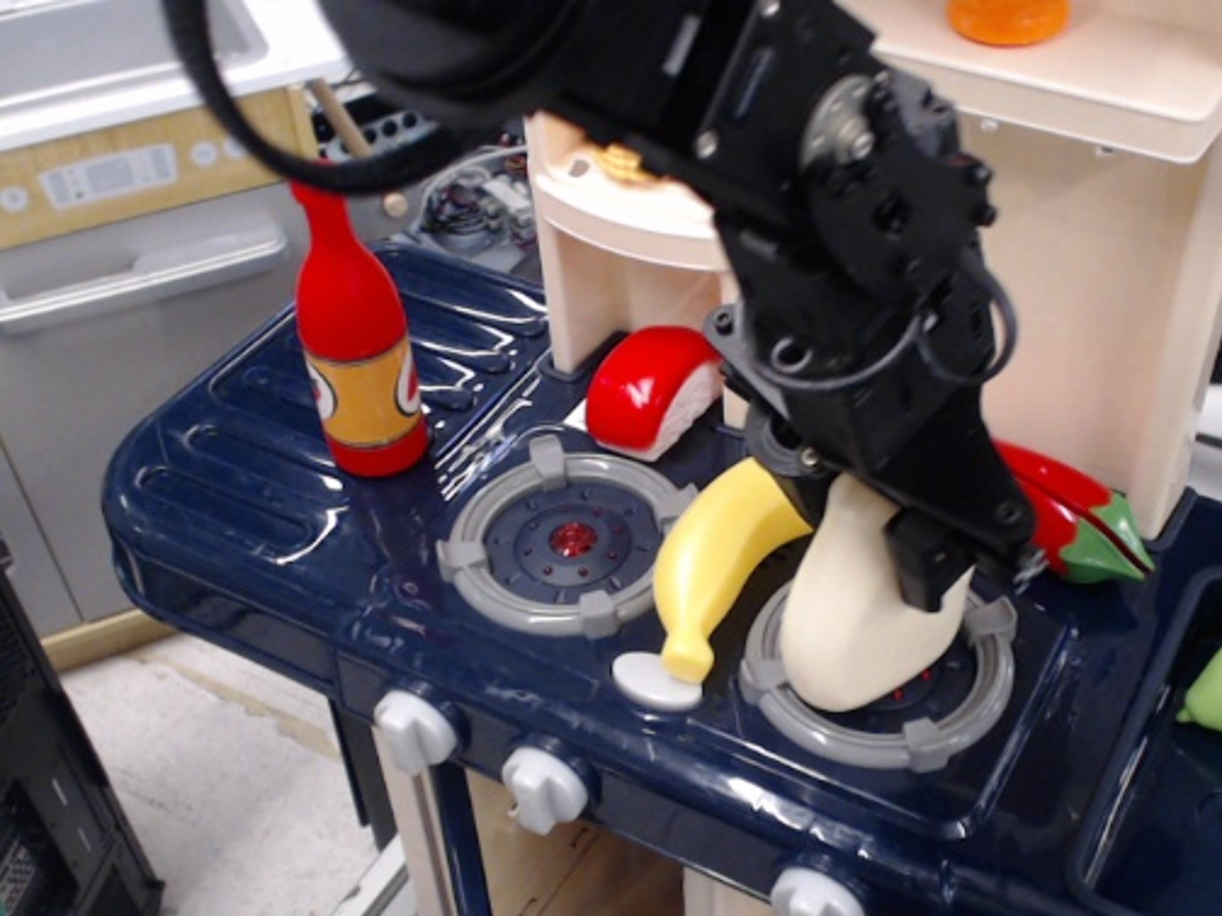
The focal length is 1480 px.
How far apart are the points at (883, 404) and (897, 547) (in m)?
0.049
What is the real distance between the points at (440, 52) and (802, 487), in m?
0.220
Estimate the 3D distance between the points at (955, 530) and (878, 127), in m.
0.124
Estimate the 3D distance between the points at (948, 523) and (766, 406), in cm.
5.9
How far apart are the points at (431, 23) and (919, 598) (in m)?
0.238
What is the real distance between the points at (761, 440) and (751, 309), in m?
0.068
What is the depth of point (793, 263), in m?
0.275
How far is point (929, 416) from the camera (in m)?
0.345
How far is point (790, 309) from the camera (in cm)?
29.5
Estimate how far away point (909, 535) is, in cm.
35.1
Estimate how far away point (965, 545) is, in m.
0.355
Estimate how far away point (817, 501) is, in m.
0.401
